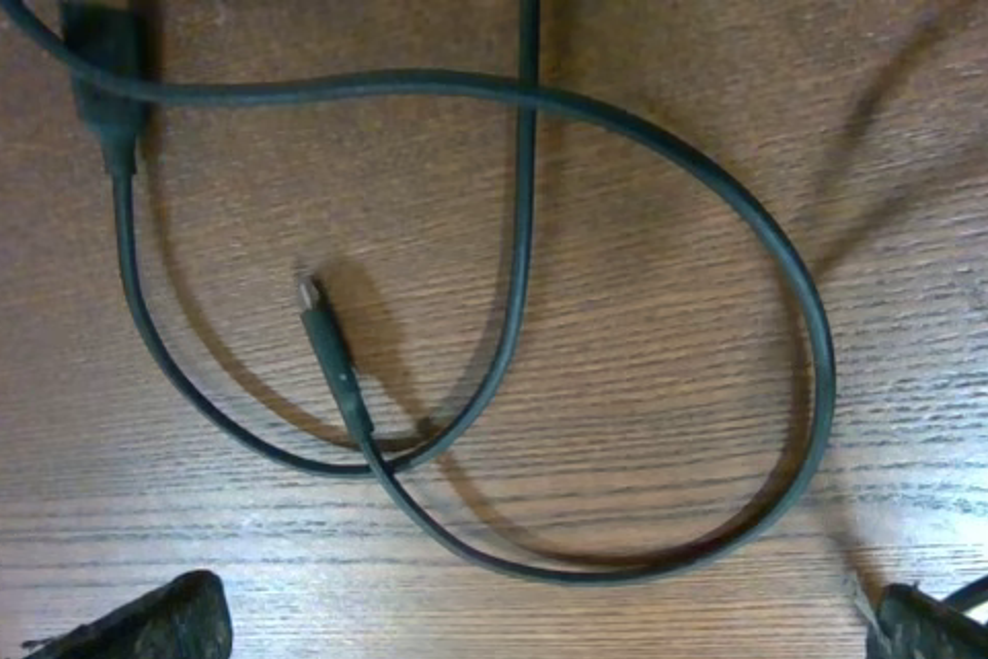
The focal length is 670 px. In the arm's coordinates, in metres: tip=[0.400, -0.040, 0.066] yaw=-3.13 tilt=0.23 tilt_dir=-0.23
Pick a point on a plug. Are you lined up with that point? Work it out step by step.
Plug: at (105, 105)
Where the gripper would land: (622, 402)
Offset right in the image ~ -0.123 m
Offset up in the image ~ 0.067 m
Image right, in the arm's axes = (cos(yaw), sin(yaw)) = (cos(-3.13), sin(-3.13)) = (-1.000, -0.012)
Image up, in the arm's axes = (-sin(yaw), cos(yaw)) = (0.012, -1.000)
Move = offset right * image right + offset up * image up = -0.123 * (-1.000, -0.012) + 0.067 * (0.012, -1.000) = (0.124, -0.066) m
Goal = tip + move = (0.400, -0.040) + (0.124, -0.066) = (0.524, -0.106) m
Distance to move = sqrt(0.124**2 + (-0.066)**2) = 0.140 m
Lined up (within 0.02 m)? 0.140 >= 0.02, so no
